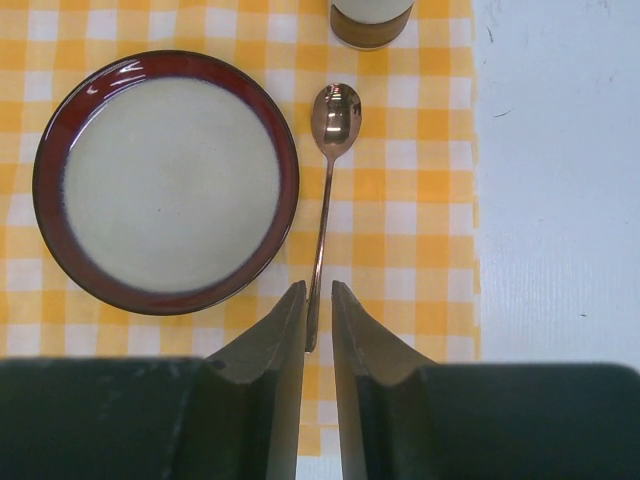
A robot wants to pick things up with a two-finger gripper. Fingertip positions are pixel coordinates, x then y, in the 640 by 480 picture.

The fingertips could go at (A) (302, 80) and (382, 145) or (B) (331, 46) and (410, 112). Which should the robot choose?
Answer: A

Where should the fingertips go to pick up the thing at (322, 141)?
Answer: [[303, 88], [376, 143]]

